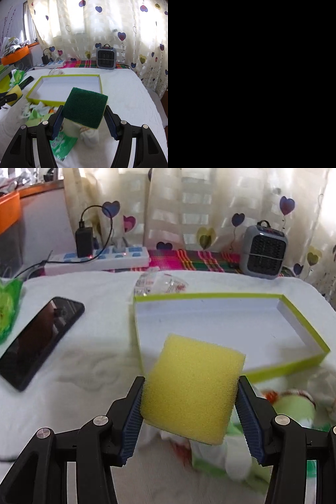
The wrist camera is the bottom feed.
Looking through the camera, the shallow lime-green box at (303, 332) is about 11.7 in away.
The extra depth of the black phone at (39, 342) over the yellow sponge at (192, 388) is 5.3 in.
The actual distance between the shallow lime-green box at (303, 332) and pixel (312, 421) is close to 7.3 in.
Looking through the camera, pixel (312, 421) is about 6.4 in away.
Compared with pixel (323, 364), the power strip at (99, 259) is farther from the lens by 6.1 in.
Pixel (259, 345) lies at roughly 11.1 in from the camera.
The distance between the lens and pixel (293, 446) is 2.1 in.
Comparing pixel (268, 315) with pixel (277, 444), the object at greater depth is pixel (268, 315).
